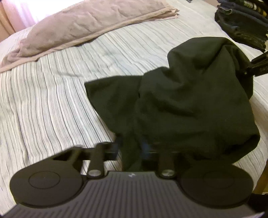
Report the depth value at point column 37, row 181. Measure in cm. 4.5 cm
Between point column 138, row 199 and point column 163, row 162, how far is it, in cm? 3.1 cm
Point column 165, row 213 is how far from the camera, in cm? 3.7 cm
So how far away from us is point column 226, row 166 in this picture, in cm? 5.5 cm
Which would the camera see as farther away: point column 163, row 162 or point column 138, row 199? Point column 163, row 162
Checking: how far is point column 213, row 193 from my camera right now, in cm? 4.3 cm
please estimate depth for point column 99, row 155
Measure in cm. 8.0 cm
